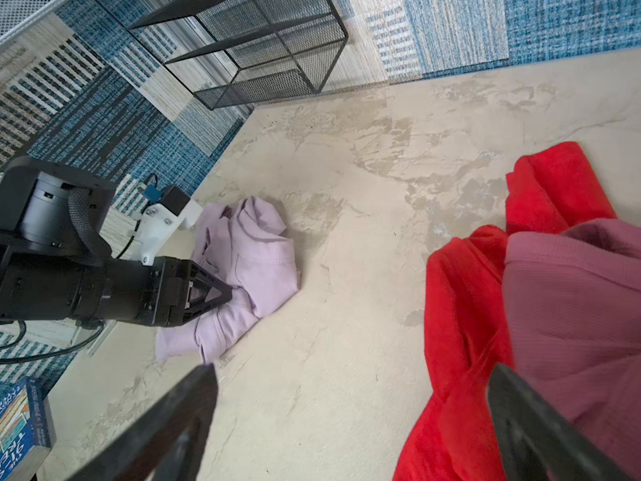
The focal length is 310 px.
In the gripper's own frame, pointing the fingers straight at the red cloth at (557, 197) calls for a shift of 185 mm right and 24 mm down.
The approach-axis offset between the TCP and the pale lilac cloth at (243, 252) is 281 mm.
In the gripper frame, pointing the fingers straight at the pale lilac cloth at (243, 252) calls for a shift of 140 mm left and 141 mm down.
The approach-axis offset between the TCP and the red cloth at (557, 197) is 184 mm.
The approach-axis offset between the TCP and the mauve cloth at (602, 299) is 48 mm.
